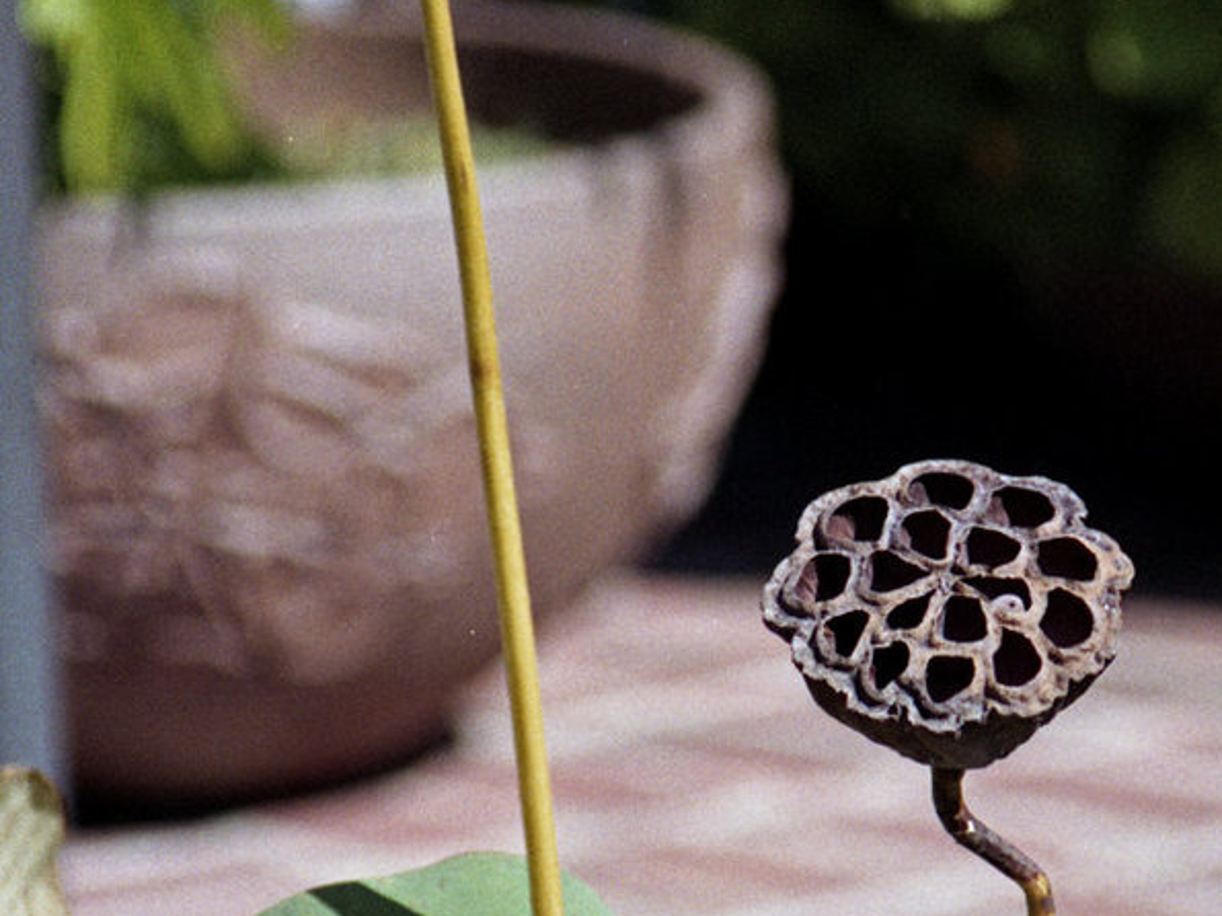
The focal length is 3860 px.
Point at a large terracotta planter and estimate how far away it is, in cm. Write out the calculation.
Position in the image: (360, 395)
Endpoints: (70, 728), (723, 56)
Apparent size = √((723 − 70)² + (728 − 56)²) = 937 px
Physical size ≈ 51.4 cm
Distance = focal length × physical size ÷ apparent size = 3860 × 51.4 ÷ 937 = 211.7 cm
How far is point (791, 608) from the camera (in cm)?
101.0
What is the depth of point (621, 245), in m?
2.174
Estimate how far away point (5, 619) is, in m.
1.368
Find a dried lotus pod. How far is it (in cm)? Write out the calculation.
Position in the image: (949, 608)
Endpoints: (765, 613), (1118, 604)
Apparent size = √((1118 − 765)² + (613 − 604)²) = 353 px
Physical size ≈ 9.2 cm
Distance = focal length × physical size ÷ apparent size = 3860 × 9.2 ÷ 353 = 100.6 cm
